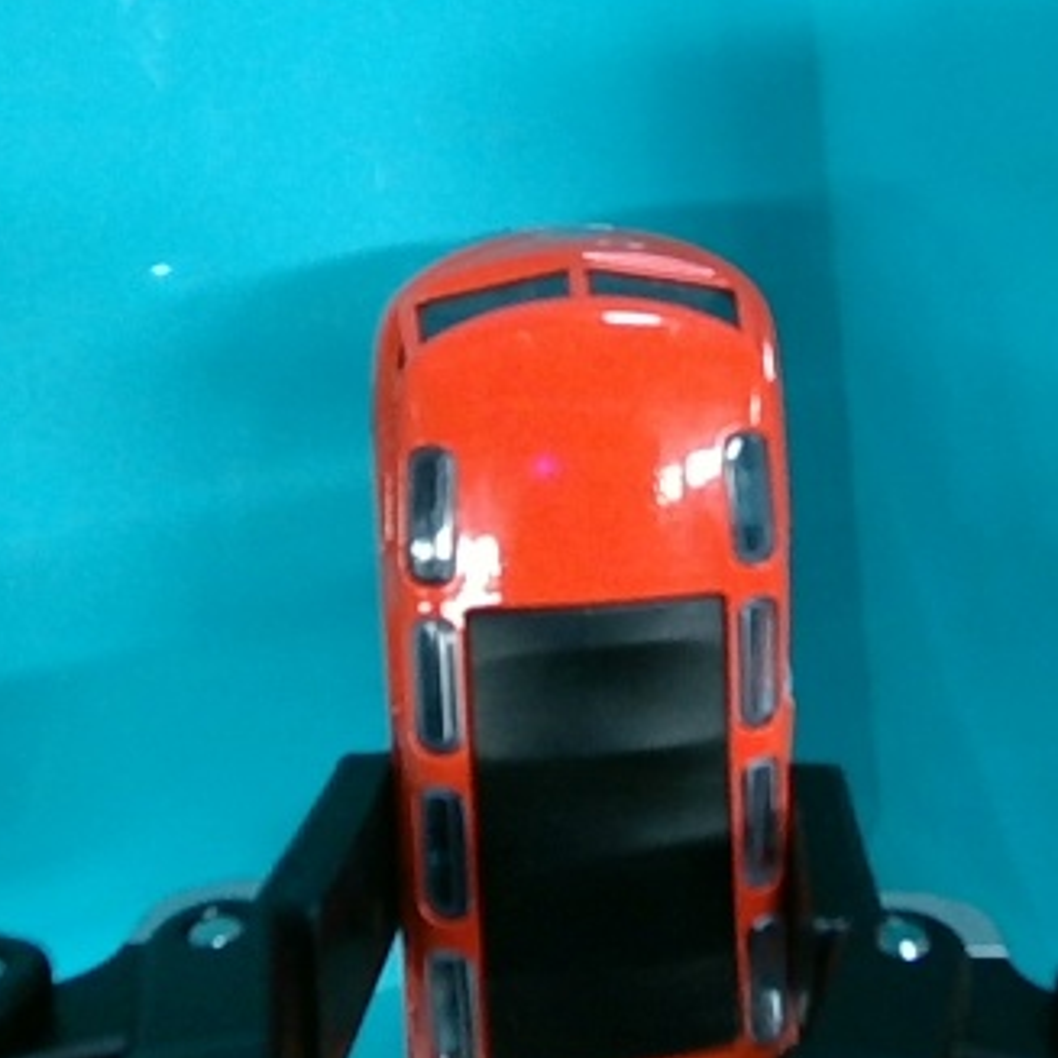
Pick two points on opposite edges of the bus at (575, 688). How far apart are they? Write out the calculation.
Actual size ≈ 4.7 cm
Edges: (388, 696), (792, 680)
Apparent size = √((792 - 388)² + (696 - 680)²) = 404 px
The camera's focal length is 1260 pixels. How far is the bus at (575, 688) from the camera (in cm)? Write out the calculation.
Distance = focal length × actual size / apparent size = 1260 × 4.7 / 404 = 14.7 cm
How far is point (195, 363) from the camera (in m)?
0.19
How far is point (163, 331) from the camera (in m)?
0.19
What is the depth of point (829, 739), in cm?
24.2
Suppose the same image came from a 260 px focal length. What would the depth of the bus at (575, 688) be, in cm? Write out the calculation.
Distance = focal length × actual size / apparent size = 260 × 4.7 / 404 = 3.0 cm
